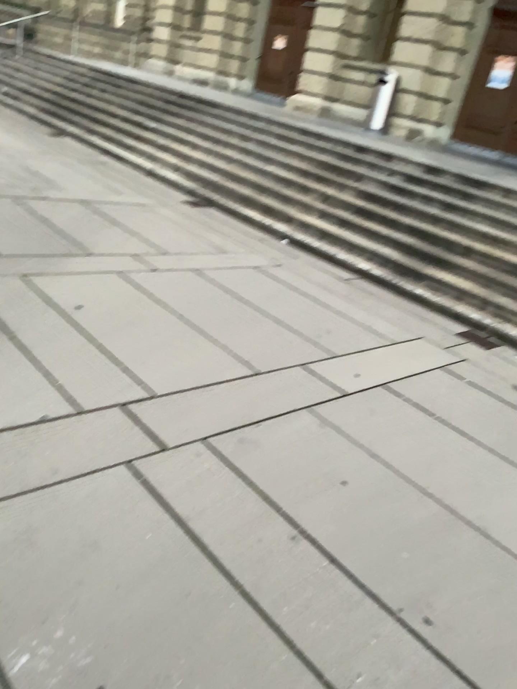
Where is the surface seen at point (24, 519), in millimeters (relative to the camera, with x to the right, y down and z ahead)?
(-812, 635, 1986)

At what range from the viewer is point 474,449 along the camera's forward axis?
320 centimetres

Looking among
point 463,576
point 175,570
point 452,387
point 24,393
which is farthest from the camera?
point 452,387

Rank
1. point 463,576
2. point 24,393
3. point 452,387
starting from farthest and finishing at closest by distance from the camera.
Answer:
point 452,387 → point 24,393 → point 463,576

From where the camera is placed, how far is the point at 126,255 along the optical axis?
494cm

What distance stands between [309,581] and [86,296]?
2.66m

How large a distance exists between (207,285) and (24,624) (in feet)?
11.1

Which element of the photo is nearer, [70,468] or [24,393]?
[70,468]

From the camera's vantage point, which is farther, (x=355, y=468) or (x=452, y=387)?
(x=452, y=387)

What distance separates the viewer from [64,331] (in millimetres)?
3410

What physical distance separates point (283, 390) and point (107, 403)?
1.05 m

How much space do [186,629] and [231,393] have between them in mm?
1556

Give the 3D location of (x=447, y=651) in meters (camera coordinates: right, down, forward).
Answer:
(0.62, 1.03, 1.88)

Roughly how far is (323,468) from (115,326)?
1.69 metres

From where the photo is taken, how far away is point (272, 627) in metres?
1.81

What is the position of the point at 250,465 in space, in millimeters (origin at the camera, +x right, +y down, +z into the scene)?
(-32, 582, 2580)

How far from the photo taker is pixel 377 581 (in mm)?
2096

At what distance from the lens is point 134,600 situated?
5.85 ft

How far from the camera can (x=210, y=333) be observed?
388 cm

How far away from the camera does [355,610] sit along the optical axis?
6.39 feet

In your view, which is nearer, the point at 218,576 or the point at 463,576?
the point at 218,576

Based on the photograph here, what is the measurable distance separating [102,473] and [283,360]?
169 cm

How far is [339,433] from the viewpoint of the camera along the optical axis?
3.03 meters
